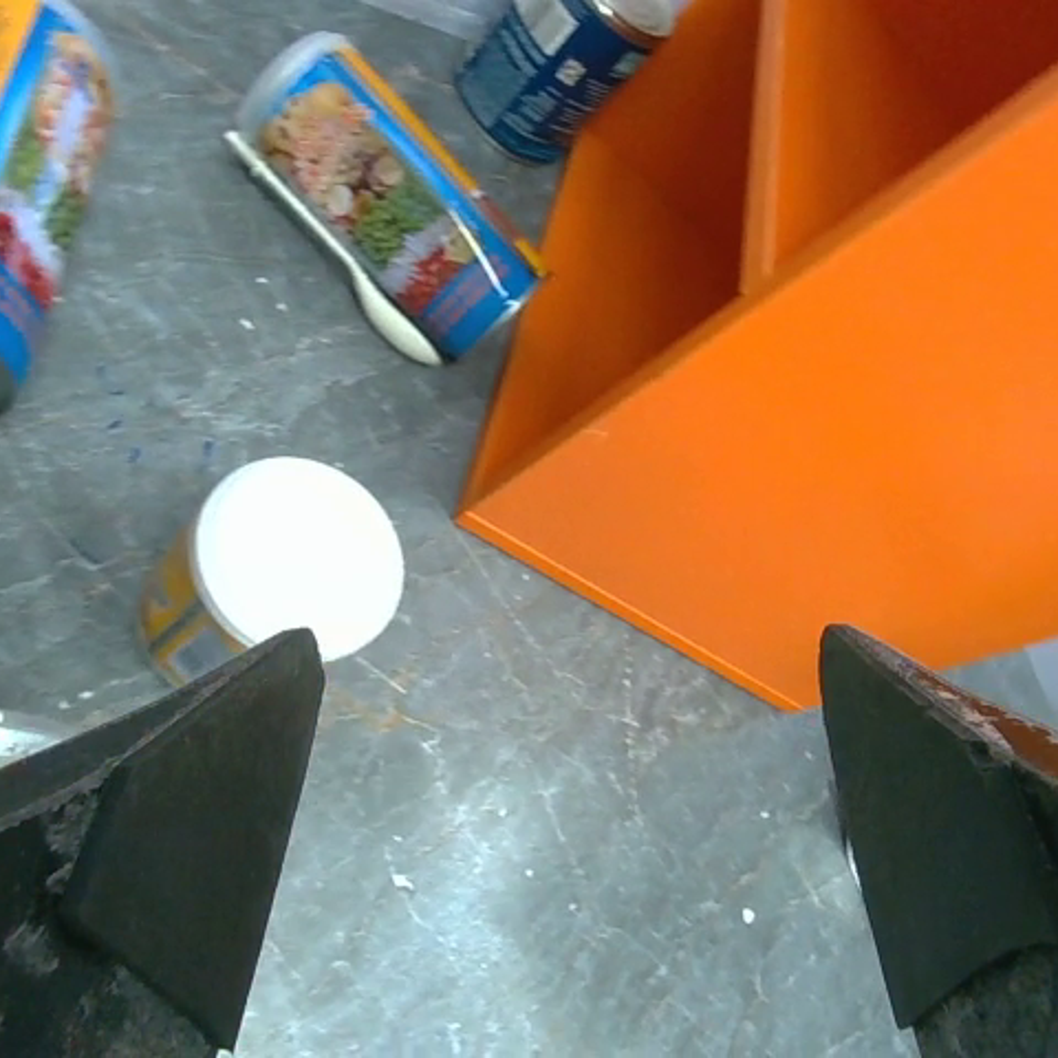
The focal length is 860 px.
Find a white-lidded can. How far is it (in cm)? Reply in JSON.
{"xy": [292, 545], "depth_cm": 26.4}
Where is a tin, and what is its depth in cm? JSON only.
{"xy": [556, 56], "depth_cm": 48.1}
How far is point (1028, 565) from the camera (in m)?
0.360
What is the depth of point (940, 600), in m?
0.392
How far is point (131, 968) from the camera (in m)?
0.086
